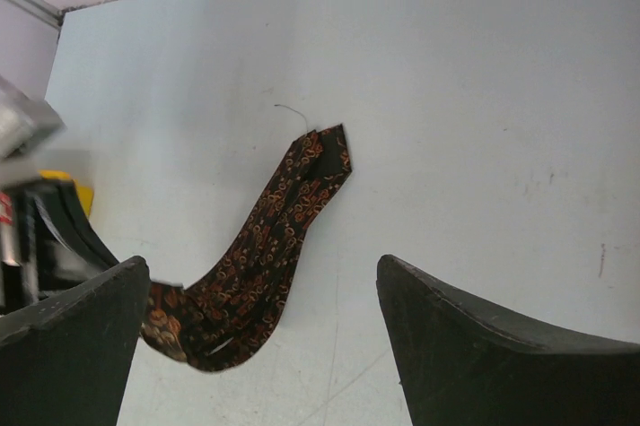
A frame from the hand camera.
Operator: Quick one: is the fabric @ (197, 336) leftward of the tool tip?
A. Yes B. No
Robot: A
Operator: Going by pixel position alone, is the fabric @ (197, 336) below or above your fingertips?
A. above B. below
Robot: B
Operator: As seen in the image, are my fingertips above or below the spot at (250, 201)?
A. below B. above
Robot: A
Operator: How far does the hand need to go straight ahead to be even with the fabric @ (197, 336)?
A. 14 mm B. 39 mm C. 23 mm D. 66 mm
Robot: B
